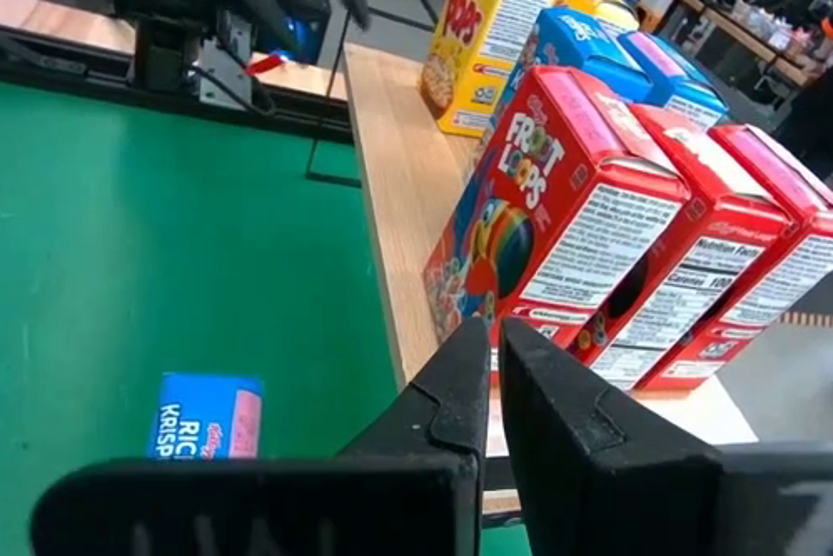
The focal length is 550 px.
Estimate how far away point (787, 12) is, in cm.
329.1
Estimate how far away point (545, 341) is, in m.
0.093
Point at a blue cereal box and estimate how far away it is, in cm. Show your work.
Location: (206, 429)
Opposite edges: (158, 415), (259, 420)
Size in the image = sqrt((259 - 158)^2 + (420 - 415)^2) = 101 px
Real size ≈ 3.8 cm
Distance from the camera = focal length * real size / size in the image = 550 * 3.8 / 101 = 20.7 cm
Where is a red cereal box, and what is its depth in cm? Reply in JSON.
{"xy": [576, 192], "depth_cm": 17.5}
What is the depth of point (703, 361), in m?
0.267
